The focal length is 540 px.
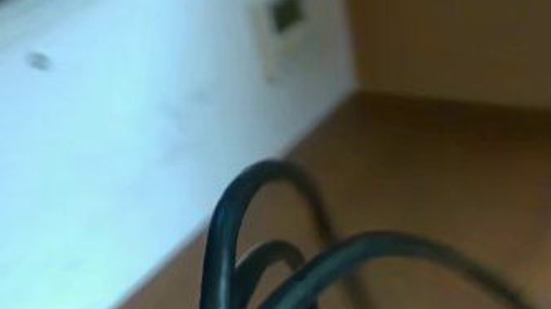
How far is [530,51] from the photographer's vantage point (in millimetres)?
857

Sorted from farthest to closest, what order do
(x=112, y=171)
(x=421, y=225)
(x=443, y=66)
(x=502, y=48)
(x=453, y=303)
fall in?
(x=443, y=66), (x=502, y=48), (x=421, y=225), (x=112, y=171), (x=453, y=303)

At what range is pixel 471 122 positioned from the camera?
0.90m

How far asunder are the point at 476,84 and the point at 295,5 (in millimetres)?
325

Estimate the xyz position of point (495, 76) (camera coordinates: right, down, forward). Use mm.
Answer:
(346, -120, 906)

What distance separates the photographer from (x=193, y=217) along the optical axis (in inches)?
30.69

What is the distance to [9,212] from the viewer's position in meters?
0.55

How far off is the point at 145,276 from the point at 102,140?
21.0 cm

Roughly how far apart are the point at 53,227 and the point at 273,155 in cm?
41.1

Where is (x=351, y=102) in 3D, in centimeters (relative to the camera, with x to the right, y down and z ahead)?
(13.8, -9.4, 103.9)

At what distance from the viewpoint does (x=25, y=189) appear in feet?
1.84

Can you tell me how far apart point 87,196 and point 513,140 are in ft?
2.01

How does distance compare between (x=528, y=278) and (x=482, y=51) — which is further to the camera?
(x=482, y=51)

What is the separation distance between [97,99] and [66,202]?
0.13 m

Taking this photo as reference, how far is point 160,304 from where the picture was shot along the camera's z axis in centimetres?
68.0

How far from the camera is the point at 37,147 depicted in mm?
566

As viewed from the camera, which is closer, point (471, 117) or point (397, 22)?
point (471, 117)

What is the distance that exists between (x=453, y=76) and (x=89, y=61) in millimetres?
614

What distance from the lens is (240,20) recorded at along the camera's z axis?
0.79 m

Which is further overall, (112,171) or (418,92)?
(418,92)

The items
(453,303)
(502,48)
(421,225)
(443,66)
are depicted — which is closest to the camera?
(453,303)

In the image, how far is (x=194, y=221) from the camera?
0.78 m

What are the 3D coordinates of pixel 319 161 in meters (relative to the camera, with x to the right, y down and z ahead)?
(0.070, 0.014, 0.892)
